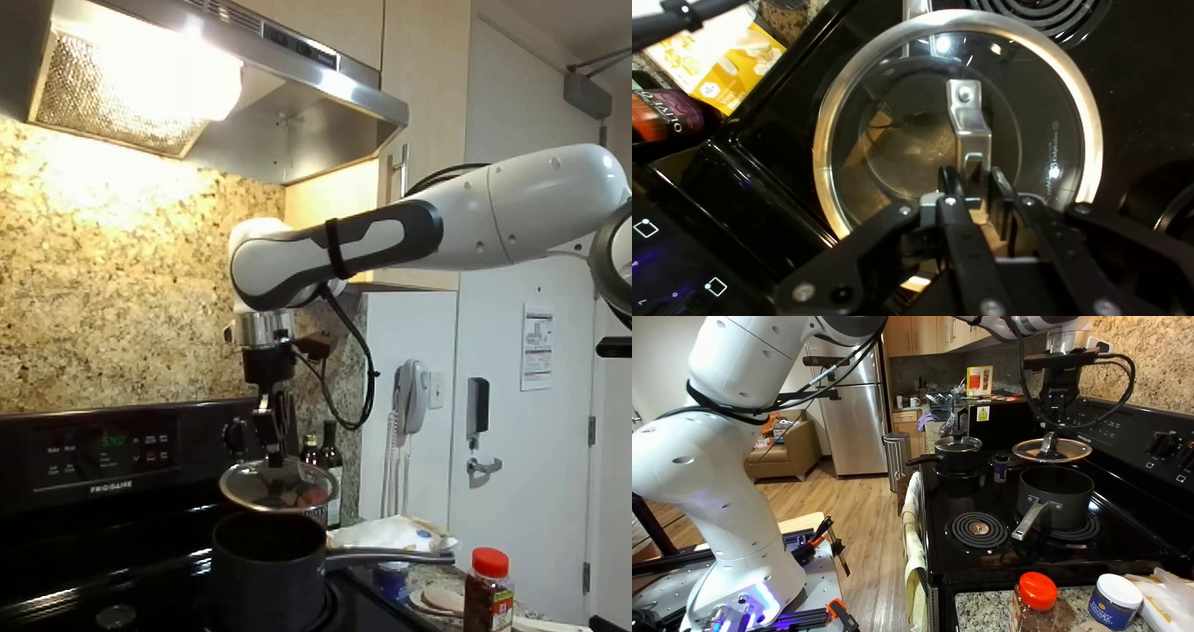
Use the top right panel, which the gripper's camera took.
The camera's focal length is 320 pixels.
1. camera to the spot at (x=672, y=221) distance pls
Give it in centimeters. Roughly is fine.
about 28 cm
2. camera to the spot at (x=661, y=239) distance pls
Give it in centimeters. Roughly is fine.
about 26 cm
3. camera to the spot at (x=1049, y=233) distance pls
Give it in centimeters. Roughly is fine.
about 10 cm
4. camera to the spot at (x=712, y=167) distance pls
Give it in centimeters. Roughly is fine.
about 41 cm
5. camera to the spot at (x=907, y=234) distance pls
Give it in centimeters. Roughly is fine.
about 11 cm
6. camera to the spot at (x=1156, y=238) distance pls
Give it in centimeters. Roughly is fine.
about 10 cm
